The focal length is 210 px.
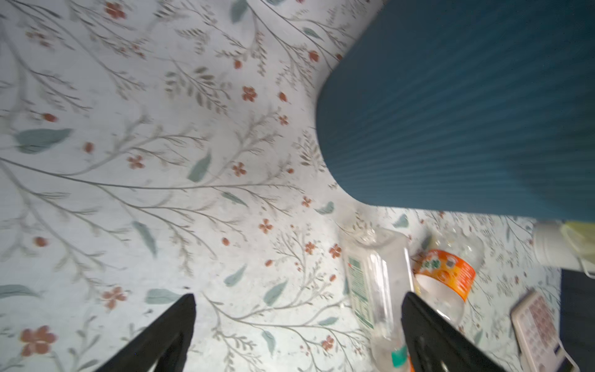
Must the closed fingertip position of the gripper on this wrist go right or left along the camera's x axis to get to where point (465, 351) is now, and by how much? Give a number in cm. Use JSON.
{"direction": "right", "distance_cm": 5.1}

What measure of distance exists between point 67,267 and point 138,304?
0.186 feet

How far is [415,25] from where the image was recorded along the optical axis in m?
0.132

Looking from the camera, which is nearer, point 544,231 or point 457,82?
point 457,82

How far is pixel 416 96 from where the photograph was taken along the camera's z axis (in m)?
0.136

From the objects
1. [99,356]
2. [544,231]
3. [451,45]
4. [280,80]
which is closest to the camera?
[451,45]

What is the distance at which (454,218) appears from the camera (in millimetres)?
366

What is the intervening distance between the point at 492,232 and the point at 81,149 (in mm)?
620

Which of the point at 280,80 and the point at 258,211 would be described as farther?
the point at 280,80

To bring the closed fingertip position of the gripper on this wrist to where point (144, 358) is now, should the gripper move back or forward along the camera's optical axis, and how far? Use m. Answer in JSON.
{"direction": "back", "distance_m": 0.030}

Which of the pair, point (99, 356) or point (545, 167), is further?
point (99, 356)

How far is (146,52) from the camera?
0.192 m

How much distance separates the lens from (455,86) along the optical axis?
115 millimetres

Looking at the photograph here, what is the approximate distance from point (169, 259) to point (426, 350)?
194 millimetres

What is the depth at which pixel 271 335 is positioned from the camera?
216 millimetres

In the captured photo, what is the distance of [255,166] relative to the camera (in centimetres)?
22.5

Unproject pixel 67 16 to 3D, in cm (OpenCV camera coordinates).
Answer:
(-18.9, -13.0, 17.1)

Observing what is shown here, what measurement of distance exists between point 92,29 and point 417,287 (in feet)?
1.438

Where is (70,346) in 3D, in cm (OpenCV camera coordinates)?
(-16.9, 11.1, 15.4)

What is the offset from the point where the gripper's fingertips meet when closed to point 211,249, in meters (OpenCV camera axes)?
(-0.081, 0.006, 0.106)

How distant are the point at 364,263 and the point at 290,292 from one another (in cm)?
8.5

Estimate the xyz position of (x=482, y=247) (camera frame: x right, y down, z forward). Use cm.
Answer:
(34.5, 10.7, 38.9)

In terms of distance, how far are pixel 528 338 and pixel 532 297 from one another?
81 millimetres

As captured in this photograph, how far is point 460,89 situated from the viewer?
0.113m

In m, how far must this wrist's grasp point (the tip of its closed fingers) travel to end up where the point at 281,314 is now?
0.149

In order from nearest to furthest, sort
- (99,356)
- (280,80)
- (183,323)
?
1. (183,323)
2. (99,356)
3. (280,80)

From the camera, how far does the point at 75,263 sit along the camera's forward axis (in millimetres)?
159
